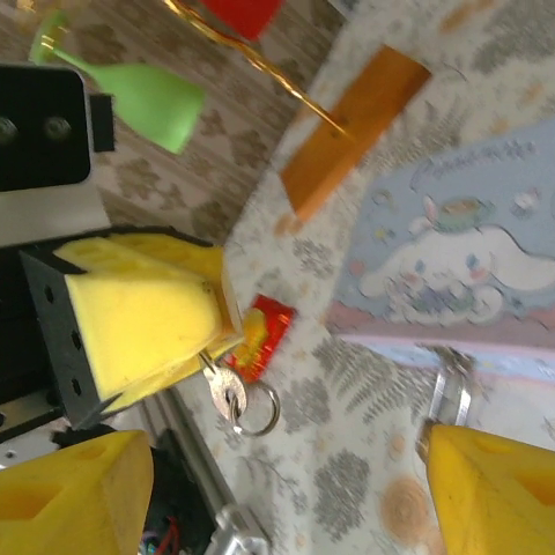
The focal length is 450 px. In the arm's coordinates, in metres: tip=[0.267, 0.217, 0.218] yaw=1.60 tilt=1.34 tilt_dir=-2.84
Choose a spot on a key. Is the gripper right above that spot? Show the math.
Key: pixel (226, 394)
Going straight down, the gripper lands: right of the picture
Offset right in the picture ≈ -0.026 m
Offset up in the picture ≈ 0.025 m
Picture right, in the arm's axes = (cos(yaw), sin(yaw)) = (cos(1.60), sin(1.60)) = (-0.029, 1.000)
Picture up, in the arm's axes = (-sin(yaw), cos(yaw)) = (-1.000, -0.029)
Move = offset right × picture right + offset up × picture up = -0.026 × (-0.029, 1.000) + 0.025 × (-1.000, -0.029) = (-0.024, -0.027) m
Target = tip + move = (0.267, 0.217) + (-0.024, -0.027) = (0.243, 0.190) m
Distance to move = √((-0.024)² + (-0.027)²) = 0.036 m
Lined up (within 0.02 m)? 0.036 ≥ 0.02, so no
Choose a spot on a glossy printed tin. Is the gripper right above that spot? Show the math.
Glossy printed tin: pixel (489, 266)
Going straight down, the gripper lands: right of the picture
Offset right in the picture ≈ 0.017 m (as if seen from straight overhead; perspective puts the point's pixel left of the landing spot)
Offset up in the picture ≈ 0.124 m
Picture right, in the arm's axes = (cos(yaw), sin(yaw)) = (cos(1.60), sin(1.60)) = (-0.029, 1.000)
Picture up, in the arm's axes = (-sin(yaw), cos(yaw)) = (-1.000, -0.029)
Move = offset right × picture right + offset up × picture up = 0.017 × (-0.029, 1.000) + 0.124 × (-1.000, -0.029) = (-0.124, 0.013) m
Target = tip + move = (0.267, 0.217) + (-0.124, 0.013) = (0.143, 0.230) m
Distance to move = √((-0.124)² + 0.013²) = 0.125 m
Lined up (within 0.02 m)? 0.125 ≥ 0.02, so no
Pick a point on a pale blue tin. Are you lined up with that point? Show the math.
Pale blue tin: pixel (489, 243)
Going straight down, the gripper lands: right of the picture
Offset right in the picture ≈ 0.022 m (as if seen from straight overhead; perspective puts the point's pixel left of the landing spot)
Offset up in the picture ≈ 0.136 m
Picture right, in the arm's axes = (cos(yaw), sin(yaw)) = (cos(1.60), sin(1.60)) = (-0.029, 1.000)
Picture up, in the arm's axes = (-sin(yaw), cos(yaw)) = (-1.000, -0.029)
Move = offset right × picture right + offset up × picture up = 0.022 × (-0.029, 1.000) + 0.136 × (-1.000, -0.029) = (-0.137, 0.018) m
Target = tip + move = (0.267, 0.217) + (-0.137, 0.018) = (0.130, 0.235) m
Distance to move = √((-0.137)² + 0.018²) = 0.138 m
Lined up (within 0.02 m)? 0.138 ≥ 0.02, so no
